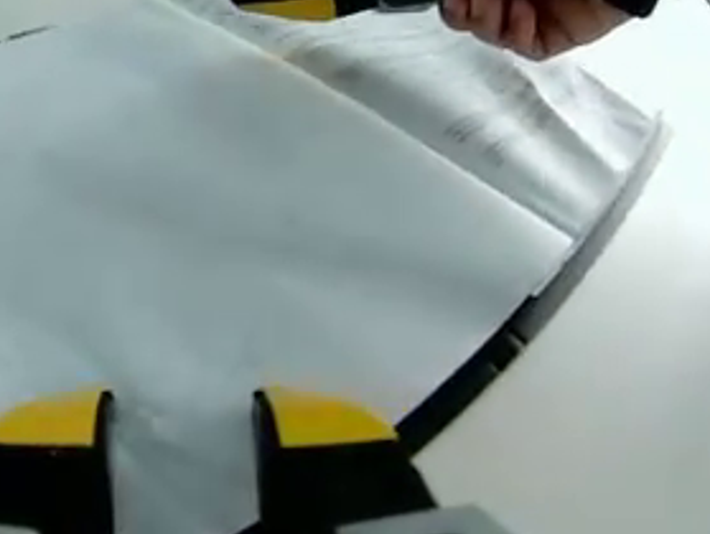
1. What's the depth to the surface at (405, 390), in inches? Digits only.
5.5
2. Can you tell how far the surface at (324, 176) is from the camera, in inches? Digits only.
7.6
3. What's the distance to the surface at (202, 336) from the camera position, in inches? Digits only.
5.5
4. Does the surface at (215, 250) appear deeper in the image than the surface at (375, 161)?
No.
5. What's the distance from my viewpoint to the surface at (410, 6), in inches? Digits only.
9.2
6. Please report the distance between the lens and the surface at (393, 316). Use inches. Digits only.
6.1
